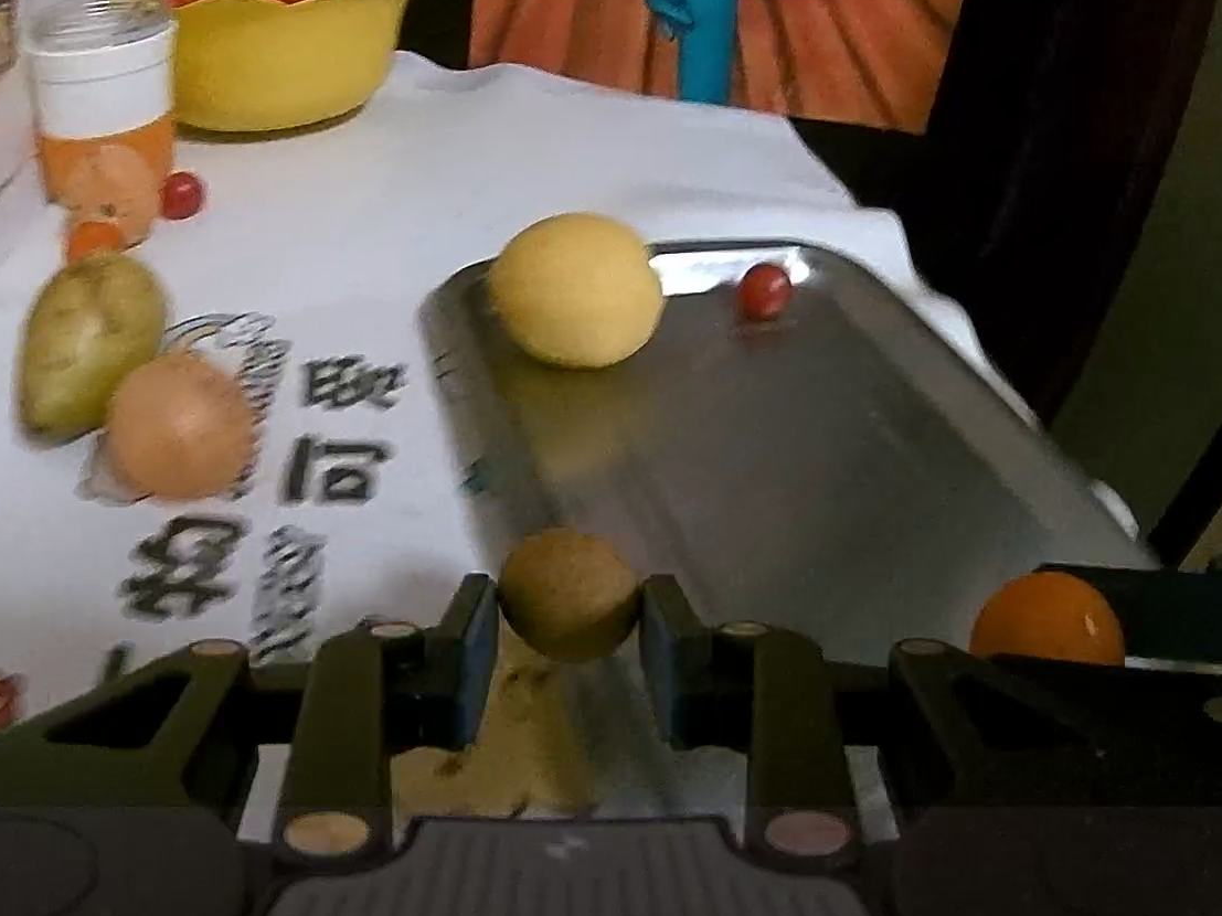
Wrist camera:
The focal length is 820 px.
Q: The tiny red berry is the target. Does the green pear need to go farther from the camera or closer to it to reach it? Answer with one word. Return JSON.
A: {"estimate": "farther"}
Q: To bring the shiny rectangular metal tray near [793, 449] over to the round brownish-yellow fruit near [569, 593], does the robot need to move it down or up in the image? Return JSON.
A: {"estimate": "down"}
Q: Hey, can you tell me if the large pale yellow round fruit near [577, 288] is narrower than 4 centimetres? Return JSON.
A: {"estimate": false}
